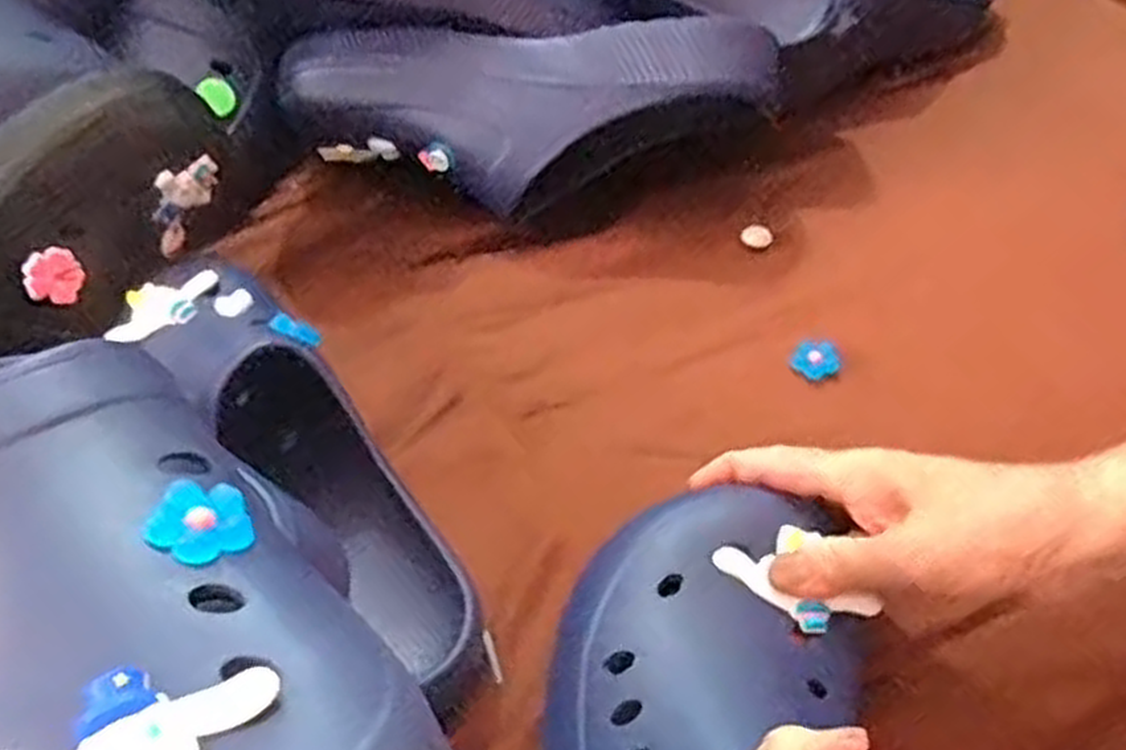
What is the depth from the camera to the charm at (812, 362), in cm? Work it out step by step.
Opposite edges: (788, 362), (843, 361)
True size across the line of sight ≈ 3.0 cm
Size in pixels = √((843 - 788)² + (362 - 361)²) = 55 px
Focal length ≈ 990 px
Depth = focal length × true size / size in pixels = 990 × 3.0 / 55 = 54.0 cm
